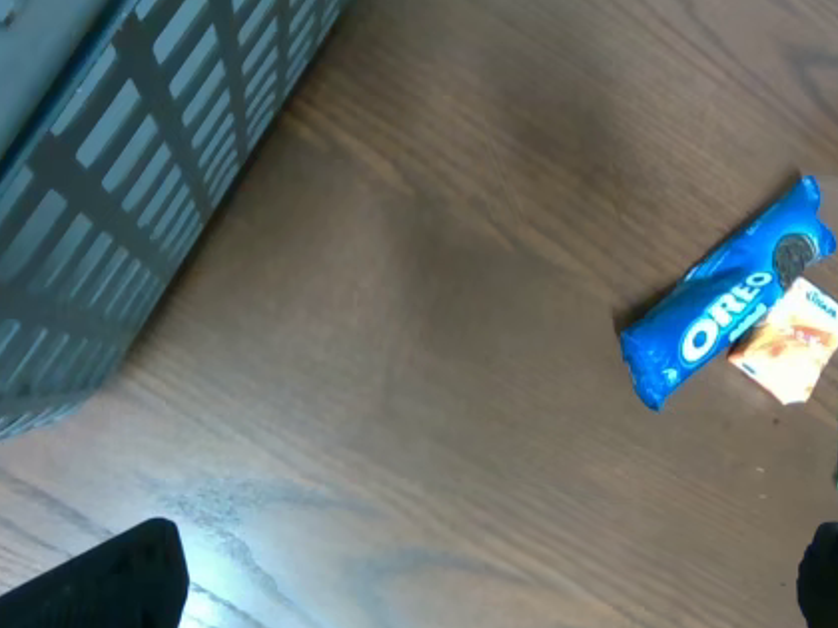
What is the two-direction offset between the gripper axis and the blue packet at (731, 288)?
154 millimeters to the right and 86 millimeters down
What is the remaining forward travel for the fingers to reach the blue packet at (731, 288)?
311 millimeters
